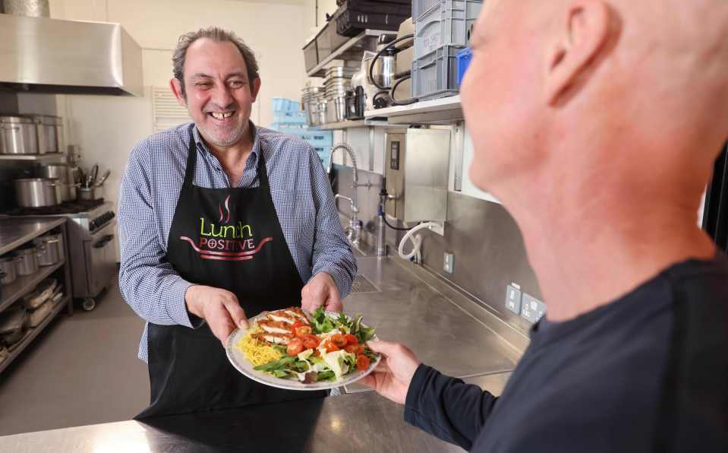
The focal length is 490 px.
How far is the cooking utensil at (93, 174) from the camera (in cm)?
527.3
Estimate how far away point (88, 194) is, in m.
5.008
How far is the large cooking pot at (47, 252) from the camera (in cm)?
389.6
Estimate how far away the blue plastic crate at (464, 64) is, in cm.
154.8
